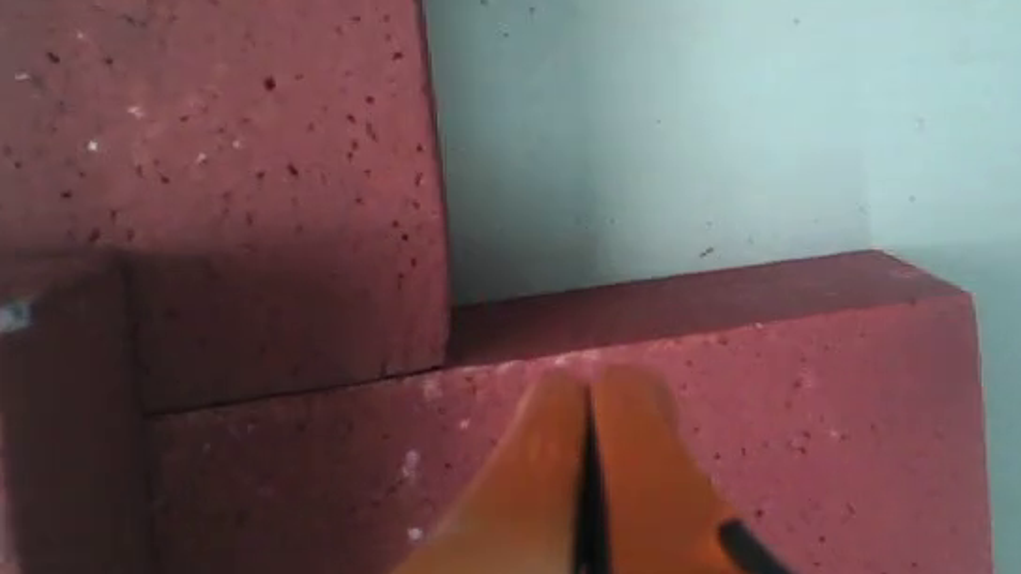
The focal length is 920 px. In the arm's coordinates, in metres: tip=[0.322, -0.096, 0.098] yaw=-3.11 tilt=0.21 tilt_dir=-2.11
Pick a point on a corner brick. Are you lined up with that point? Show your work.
Corner brick: at (807, 402)
Going straight down, the gripper lands at: (535, 234)
Offset right in the image ≈ 0.056 m
Offset up in the image ≈ -0.026 m
Image right, in the arm's axes = (cos(yaw), sin(yaw)) = (cos(-3.11), sin(-3.11)) = (-1.000, -0.032)
Image up, in the arm's axes = (-sin(yaw), cos(yaw)) = (0.032, -1.000)
Move = offset right × image right + offset up × image up = 0.056 × (-1.000, -0.032) + (-0.026) × (0.032, -1.000) = (-0.057, 0.024) m
Goal = tip + move = (0.322, -0.096) + (-0.057, 0.024) = (0.265, -0.072) m
Distance to move = √((-0.057)² + 0.024²) = 0.062 m
Lined up (within 0.02 m)? 0.062 ≥ 0.02, so no
